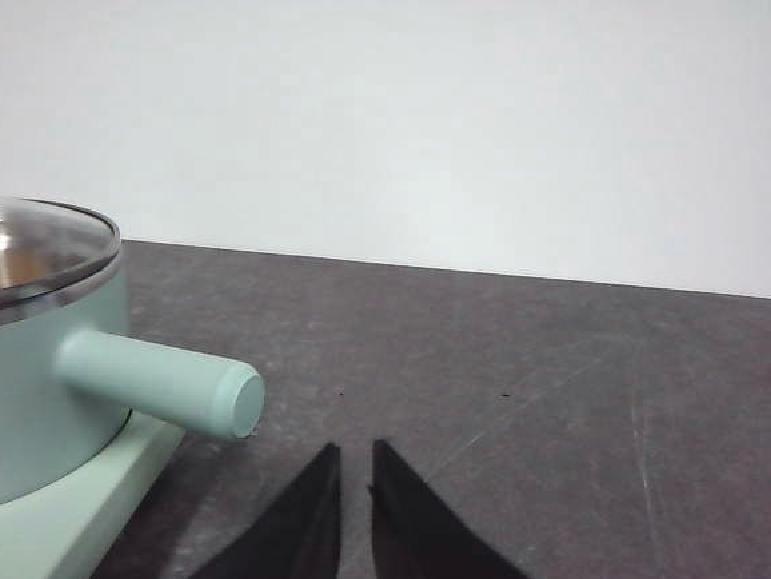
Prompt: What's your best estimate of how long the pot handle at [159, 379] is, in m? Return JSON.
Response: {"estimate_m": 0.087}

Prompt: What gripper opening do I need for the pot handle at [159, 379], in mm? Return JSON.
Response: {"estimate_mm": 28}

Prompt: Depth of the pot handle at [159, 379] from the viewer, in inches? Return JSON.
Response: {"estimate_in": 9.3}

